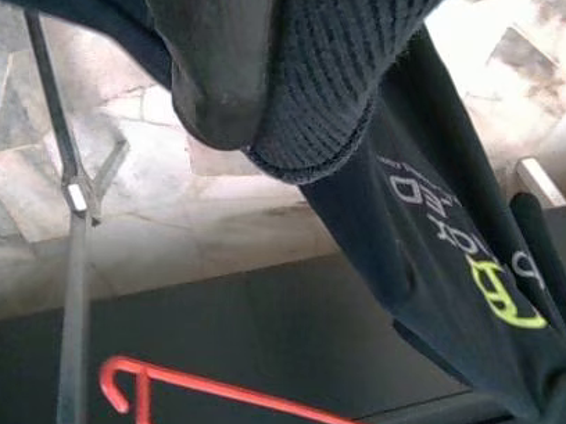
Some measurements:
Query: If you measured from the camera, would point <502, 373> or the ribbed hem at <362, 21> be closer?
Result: The ribbed hem at <362, 21>
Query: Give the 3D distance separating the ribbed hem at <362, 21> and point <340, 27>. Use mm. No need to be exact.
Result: 3 millimetres
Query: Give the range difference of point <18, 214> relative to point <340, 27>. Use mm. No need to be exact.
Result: 1029 millimetres
